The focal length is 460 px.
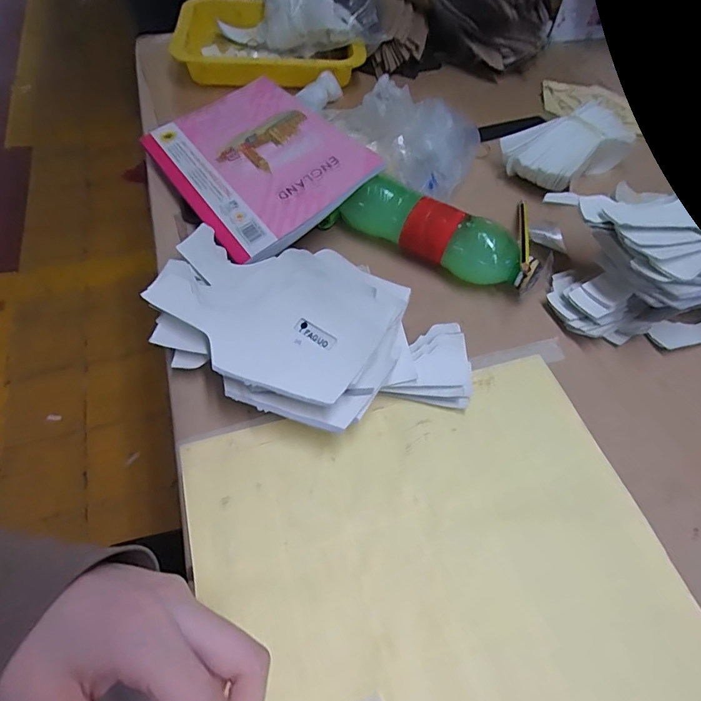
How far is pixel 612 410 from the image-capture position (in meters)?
0.388

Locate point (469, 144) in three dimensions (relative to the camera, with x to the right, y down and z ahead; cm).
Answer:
(13.7, -23.7, 52.9)

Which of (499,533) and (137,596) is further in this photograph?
(499,533)

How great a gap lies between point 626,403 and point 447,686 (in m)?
0.262

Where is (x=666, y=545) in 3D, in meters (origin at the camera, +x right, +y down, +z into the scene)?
(0.225, 0.139, 0.329)

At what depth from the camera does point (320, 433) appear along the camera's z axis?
1.196 ft

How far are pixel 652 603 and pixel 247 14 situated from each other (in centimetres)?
83.6

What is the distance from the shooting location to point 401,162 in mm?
476

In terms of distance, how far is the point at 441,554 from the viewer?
32.2 centimetres

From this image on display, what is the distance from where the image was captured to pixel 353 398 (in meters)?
0.349

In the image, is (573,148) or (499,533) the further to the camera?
(573,148)

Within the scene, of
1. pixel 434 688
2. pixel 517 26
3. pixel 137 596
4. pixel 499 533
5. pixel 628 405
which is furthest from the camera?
pixel 517 26

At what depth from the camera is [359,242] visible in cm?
48.5

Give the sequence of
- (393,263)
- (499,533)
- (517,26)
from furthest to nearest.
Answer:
1. (517,26)
2. (393,263)
3. (499,533)

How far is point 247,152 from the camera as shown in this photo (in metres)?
0.488

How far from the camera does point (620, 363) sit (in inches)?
16.15

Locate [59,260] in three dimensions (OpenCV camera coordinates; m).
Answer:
(-0.899, -0.277, 1.424)

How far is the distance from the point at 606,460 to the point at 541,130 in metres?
0.371

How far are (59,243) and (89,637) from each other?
5.011 feet

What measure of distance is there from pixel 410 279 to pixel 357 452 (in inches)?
7.21

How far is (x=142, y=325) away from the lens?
4.055 ft

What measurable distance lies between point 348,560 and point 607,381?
269 millimetres

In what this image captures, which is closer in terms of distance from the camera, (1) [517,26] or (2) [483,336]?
(2) [483,336]
